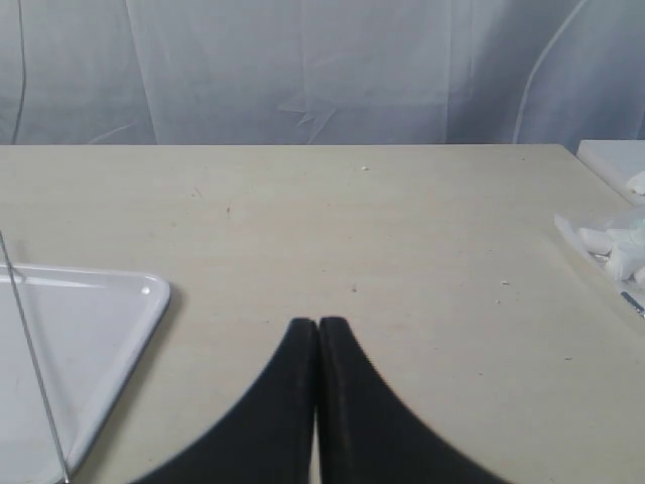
what's the real distance the skewer at <35, 363> to the spot at pixel <172, 222>
Roughly is fine. roughly 20 cm
The skewer at <35, 363> is how far from the camera? Roughly is fine. roughly 35 cm
Where along the depth axis is the spot at pixel <172, 222>, counting from the camera? Roughly is fine. roughly 51 cm
